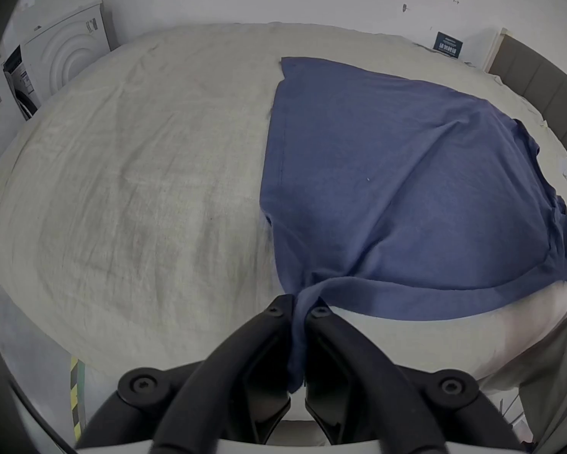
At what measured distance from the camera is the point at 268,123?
254mm

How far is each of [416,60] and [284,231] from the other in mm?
716

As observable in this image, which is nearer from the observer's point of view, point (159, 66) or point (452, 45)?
point (159, 66)

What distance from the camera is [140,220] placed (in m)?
0.189

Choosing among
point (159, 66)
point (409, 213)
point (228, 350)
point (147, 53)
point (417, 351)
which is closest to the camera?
point (228, 350)

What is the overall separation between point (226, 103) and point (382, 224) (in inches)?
10.57

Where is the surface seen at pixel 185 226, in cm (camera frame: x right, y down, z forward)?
(-9.0, 0.1, 18.8)

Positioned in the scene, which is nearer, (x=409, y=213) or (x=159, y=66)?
(x=409, y=213)

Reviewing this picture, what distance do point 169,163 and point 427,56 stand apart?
0.923 meters

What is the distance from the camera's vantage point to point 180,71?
346 mm

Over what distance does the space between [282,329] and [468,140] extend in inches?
15.90

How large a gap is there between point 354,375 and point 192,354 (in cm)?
13.8

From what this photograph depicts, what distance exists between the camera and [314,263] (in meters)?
0.171

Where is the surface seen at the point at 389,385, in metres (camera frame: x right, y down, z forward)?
(0.029, 0.046, 0.047)

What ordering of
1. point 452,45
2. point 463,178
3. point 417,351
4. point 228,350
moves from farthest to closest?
point 452,45
point 463,178
point 417,351
point 228,350

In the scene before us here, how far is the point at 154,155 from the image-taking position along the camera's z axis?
229 millimetres

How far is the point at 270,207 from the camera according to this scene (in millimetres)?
197

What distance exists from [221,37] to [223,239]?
67.9 cm

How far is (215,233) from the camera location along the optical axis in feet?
0.611

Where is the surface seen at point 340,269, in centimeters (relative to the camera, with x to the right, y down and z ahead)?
(4.5, 3.4, 16.8)

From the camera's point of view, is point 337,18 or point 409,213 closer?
point 409,213

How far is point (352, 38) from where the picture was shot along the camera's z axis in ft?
1.703
